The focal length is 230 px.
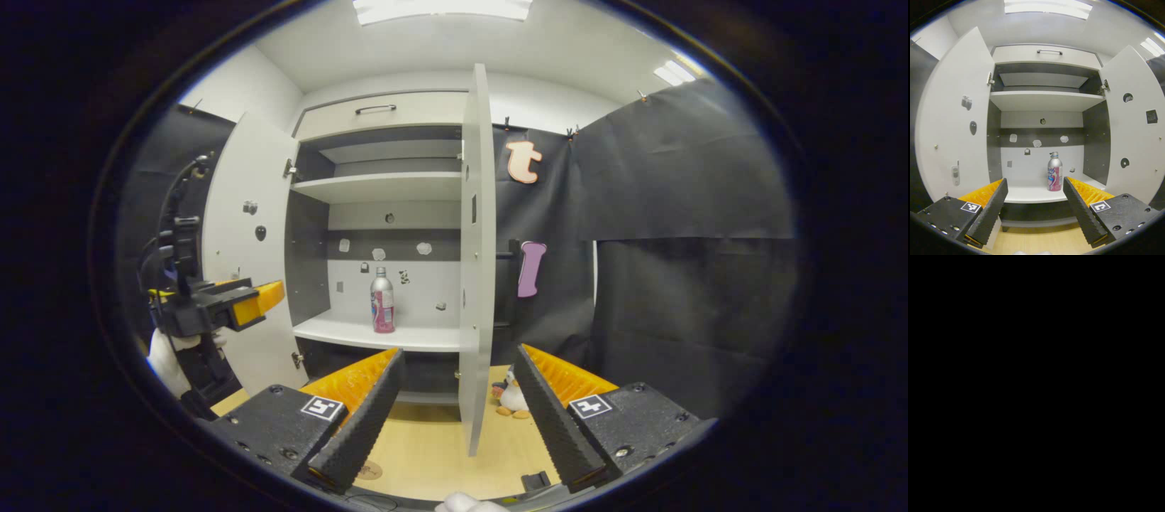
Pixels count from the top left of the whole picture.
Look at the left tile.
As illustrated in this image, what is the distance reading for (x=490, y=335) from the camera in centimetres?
24.8

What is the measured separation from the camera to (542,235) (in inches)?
39.89

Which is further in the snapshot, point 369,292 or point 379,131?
point 369,292

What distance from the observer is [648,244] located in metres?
0.63

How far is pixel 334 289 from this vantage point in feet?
2.41

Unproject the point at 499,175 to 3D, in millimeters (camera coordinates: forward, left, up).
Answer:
(1012, -221, 465)

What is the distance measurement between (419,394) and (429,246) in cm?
53.7

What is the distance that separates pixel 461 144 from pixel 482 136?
1.500 feet

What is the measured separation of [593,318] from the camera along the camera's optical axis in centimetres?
96.8

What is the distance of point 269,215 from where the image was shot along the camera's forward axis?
39.3cm

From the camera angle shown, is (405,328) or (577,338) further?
(577,338)

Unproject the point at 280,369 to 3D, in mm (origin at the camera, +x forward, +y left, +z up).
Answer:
(381, 434, -308)

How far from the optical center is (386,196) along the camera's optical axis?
0.68 meters

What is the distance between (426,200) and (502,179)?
0.47m

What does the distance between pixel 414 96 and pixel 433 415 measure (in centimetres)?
110.3

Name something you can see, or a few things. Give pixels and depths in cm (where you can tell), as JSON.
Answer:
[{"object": "small coaster", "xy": [369, 470]}, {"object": "wooden table", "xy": [432, 455]}, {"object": "penguin toy", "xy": [510, 399], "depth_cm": 57.0}]

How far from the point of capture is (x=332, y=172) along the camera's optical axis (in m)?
0.69

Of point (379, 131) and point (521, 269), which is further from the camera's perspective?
point (521, 269)
